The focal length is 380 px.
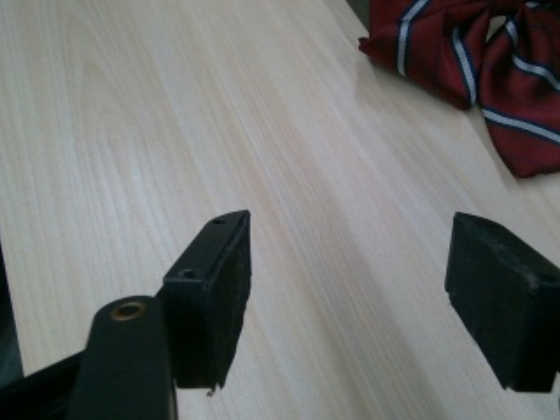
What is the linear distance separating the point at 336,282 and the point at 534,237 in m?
0.097

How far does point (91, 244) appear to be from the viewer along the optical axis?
0.198 metres

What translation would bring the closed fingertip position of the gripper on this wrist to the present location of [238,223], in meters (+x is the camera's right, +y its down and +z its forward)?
(-0.029, -0.003, -0.014)

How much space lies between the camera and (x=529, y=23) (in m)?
0.177

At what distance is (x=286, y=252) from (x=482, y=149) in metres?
0.114

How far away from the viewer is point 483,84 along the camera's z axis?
0.186 metres

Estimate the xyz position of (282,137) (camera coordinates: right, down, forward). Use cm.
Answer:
(0.2, -3.9, 20.5)

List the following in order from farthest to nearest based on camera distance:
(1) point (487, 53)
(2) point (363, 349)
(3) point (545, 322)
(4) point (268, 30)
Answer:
1. (4) point (268, 30)
2. (1) point (487, 53)
3. (2) point (363, 349)
4. (3) point (545, 322)

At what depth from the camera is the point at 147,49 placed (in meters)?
0.237

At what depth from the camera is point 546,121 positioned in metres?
0.180

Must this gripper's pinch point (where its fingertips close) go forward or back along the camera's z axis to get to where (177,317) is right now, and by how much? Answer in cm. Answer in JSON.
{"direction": "back", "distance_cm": 3.8}

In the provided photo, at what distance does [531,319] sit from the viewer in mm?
66

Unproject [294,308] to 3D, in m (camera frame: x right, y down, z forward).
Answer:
(0.007, 0.045, 0.174)

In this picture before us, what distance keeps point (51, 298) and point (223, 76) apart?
146 mm

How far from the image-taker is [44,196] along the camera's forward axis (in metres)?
0.211

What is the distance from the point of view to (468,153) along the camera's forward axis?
7.44 inches

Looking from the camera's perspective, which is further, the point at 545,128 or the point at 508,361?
the point at 545,128

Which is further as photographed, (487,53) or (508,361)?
(487,53)

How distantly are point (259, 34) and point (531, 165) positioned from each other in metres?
0.168

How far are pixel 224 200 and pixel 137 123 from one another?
0.071 m

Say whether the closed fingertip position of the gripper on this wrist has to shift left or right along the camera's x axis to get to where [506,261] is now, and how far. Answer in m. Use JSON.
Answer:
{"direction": "right", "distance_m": 0.027}

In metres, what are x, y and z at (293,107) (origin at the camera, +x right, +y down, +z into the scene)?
(0.008, -0.057, 0.210)

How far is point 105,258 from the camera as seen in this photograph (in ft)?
0.638

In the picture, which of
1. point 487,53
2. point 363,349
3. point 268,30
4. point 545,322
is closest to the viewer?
point 545,322

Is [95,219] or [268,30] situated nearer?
[95,219]

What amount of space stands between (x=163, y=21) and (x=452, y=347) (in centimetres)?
24.6

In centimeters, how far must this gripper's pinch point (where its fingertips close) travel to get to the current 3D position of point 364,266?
7.2
